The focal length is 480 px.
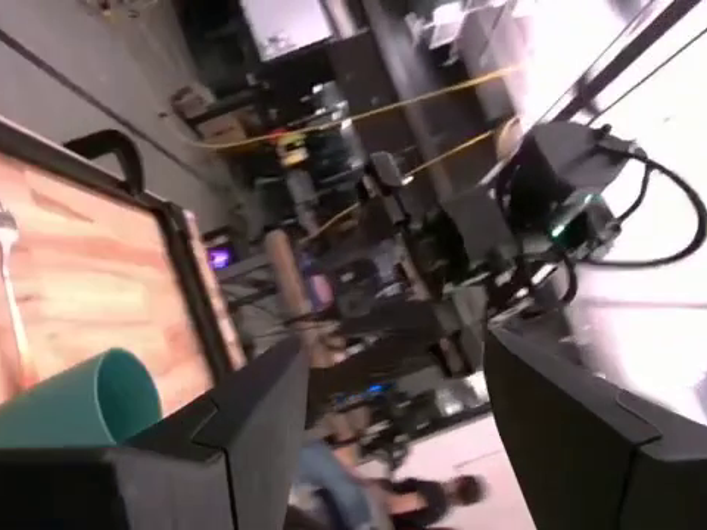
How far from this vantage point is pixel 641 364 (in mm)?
3966

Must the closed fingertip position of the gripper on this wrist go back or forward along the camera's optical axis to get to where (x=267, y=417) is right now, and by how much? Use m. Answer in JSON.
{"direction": "back", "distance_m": 0.037}

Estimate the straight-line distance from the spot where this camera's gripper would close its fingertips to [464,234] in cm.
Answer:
23.1

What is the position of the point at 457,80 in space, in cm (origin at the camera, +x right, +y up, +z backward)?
(104.5, 186.3, -482.4)

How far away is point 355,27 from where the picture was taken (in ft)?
15.736

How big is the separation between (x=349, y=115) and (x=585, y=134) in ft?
14.901

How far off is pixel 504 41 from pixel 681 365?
308.3 centimetres

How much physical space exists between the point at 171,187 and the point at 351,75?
2241 millimetres

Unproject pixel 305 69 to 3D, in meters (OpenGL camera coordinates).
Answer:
(-0.472, 1.917, -4.695)

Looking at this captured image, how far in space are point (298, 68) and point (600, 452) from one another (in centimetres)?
505.5

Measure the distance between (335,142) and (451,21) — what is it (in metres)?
1.742

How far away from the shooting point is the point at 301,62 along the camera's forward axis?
470.0cm

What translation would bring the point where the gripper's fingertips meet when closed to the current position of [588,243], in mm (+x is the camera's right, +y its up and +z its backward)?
(182, 38, -280)

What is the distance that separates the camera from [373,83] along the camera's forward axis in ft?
15.598

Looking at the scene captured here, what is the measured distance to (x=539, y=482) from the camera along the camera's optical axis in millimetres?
80

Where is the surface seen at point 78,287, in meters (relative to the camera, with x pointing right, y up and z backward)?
(-0.286, -0.024, -0.491)

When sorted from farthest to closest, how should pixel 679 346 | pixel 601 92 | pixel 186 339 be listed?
pixel 679 346 > pixel 601 92 > pixel 186 339

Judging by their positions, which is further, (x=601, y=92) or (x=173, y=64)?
(x=173, y=64)

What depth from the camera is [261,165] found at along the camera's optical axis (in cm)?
455.6

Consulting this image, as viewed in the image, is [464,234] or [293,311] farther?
[293,311]

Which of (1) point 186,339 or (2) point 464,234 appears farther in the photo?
(1) point 186,339

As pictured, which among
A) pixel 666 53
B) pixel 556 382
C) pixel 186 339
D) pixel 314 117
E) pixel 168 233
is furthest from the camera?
pixel 314 117

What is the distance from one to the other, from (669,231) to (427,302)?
364.6 cm

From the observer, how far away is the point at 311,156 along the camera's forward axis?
14.991 feet

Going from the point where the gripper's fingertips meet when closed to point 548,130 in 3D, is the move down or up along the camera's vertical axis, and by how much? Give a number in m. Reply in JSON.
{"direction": "up", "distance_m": 0.115}

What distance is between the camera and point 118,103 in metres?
3.159

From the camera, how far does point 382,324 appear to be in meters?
0.357
